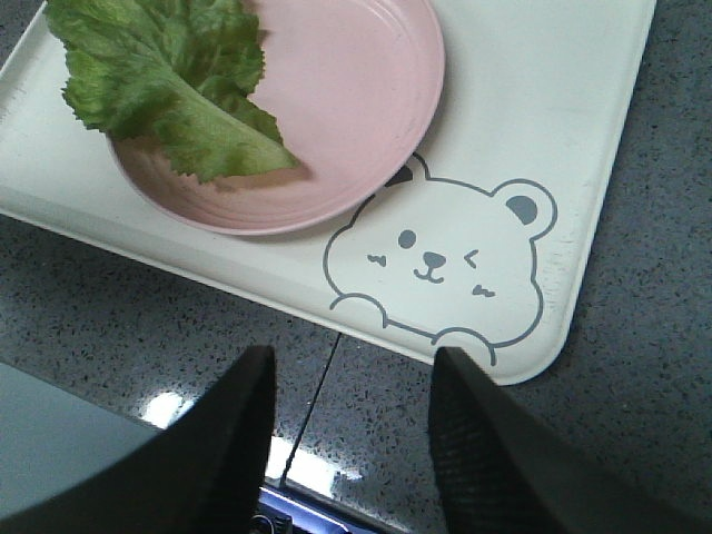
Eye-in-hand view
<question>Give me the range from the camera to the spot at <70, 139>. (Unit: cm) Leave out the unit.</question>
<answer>35.2</answer>
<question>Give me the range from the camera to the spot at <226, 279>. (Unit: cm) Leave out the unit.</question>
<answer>29.9</answer>
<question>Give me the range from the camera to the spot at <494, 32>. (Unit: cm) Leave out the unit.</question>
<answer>32.7</answer>
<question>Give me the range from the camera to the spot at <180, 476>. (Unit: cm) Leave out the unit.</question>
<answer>6.9</answer>
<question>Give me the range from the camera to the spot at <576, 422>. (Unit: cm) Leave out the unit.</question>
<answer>24.9</answer>
